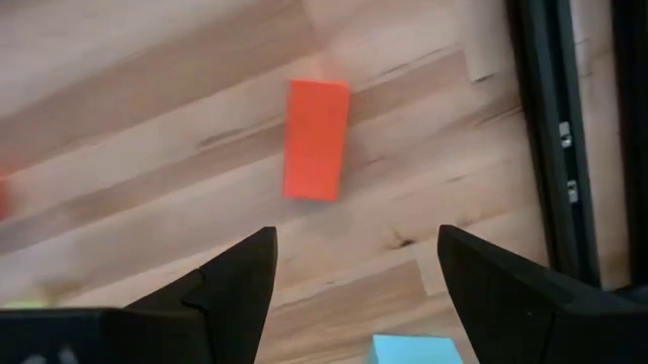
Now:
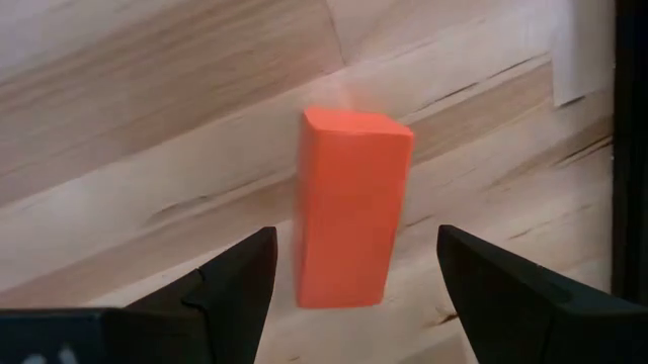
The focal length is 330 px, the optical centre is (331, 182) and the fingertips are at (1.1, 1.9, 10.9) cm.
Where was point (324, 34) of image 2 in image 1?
[303, 31]
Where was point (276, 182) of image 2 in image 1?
[276, 125]
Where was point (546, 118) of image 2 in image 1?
[465, 90]
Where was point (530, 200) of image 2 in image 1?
[461, 151]
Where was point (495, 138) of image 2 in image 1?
[427, 102]
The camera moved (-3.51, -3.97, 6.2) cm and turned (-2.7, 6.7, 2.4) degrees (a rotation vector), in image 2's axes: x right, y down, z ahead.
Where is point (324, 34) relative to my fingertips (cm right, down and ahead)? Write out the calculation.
Same point in image 1: (303, 31)
Lens distortion: small
Without the rotation = (303, 31) rotated by (2.7, -6.7, -2.4) degrees = (255, 11)
Disparity in x = 255 - 324 = -69 px
Pixels from centre = 255 - 331 = -76 px
Depth = (focal length * move right - pixels from centre * move ahead) / disparity = (330 * (-3.51) - (-76) * 6.2) / (-69) = (-1158.3 - (-471.2)) / (-69) = -687.1 / (-69) = 10.0 cm
Right of the camera = (x - centre x) * depth / focal length = (324 - 331) * 10.0 / 330 = -0.2 cm
Down from the camera = (y - centre y) * depth / focal length = (34 - 182) * 10.0 / 330 = -4.5 cm
Offset = (right, down, depth) - fingertips = (-0.2, -4.5, 10.0) - (1.1, 1.9, 10.9) = (-1.3, -6.4, -0.9) cm
If I closed now, would that point be between the fingertips? no
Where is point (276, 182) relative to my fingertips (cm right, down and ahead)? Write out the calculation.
Same point in image 1: (276, 125)
Lens distortion: small
Without the rotation = (276, 125) rotated by (2.7, -6.7, -2.4) degrees = (232, 110)
Disparity in y = 110 - 182 = -72 px
Pixels from centre = 110 - 182 = -72 px
Depth = (focal length * move down - pixels from centre * move ahead) / disparity = (330 * (-3.97) - (-72) * 6.2) / (-72) = (-1310.1 - (-446.4)) / (-72) = -863.7 / (-72) = 12.0 cm
Right of the camera = (x - centre x) * depth / focal length = (276 - 331) * 12.0 / 330 = -2.0 cm
Down from the camera = (y - centre y) * depth / focal length = (182 - 182) * 12.0 / 330 = 0.0 cm
Offset = (right, down, depth) - fingertips = (-2.0, 0.0, 12.0) - (1.1, 1.9, 10.9) = (-3.1, -1.9, 1.1) cm
If I closed now, would that point be between the fingertips? no
